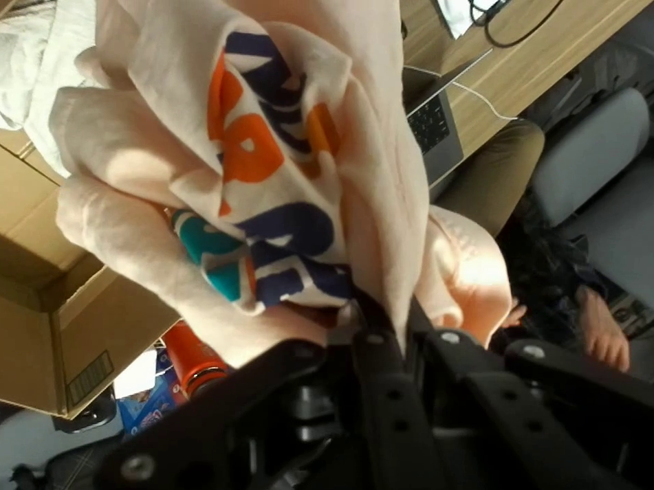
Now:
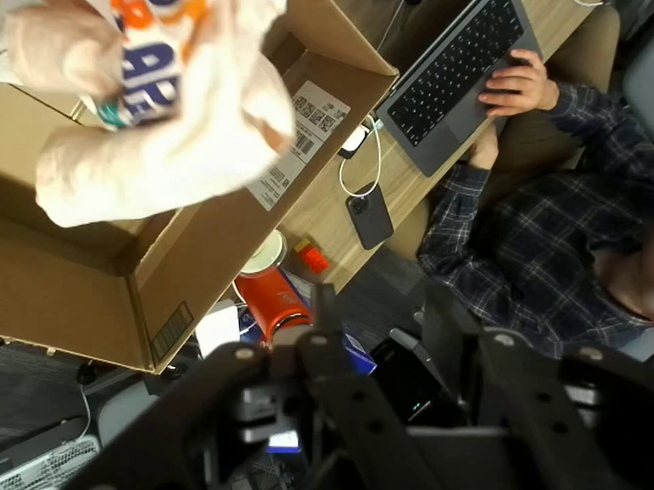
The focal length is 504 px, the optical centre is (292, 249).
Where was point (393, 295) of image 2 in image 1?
hidden
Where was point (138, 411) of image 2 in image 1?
[36, 432]
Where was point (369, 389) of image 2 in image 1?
on the gripper
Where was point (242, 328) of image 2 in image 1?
[158, 370]
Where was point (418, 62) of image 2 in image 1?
hidden
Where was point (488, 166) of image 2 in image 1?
hidden
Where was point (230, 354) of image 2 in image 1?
on the gripper
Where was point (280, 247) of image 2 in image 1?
hidden
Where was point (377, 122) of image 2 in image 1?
hidden
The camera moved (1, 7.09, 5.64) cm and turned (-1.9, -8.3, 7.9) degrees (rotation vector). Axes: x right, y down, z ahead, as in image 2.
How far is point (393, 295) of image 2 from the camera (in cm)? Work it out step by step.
Match in image 1: hidden, so can't triangulate
Depth by eye ≈ 241.5 cm
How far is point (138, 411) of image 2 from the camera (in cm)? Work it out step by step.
Match in image 1: (36, 432)
Lens distortion: small
With the camera's turn undone = (36, 432) rotated by (1.9, 8.3, -7.9) degrees = (148, 430)
Shift in y = 430 - 411 = 19 px
Pixels from centre = 430 - 249 = 181 px
Depth = (focal length * move down - pixels from centre * move ahead) / shift = (504 * 7.09 - 181 * 5.64) / 19 = (3573.36 - 1020.84) / 19 = 2552.52 / 19 = 134.3 cm
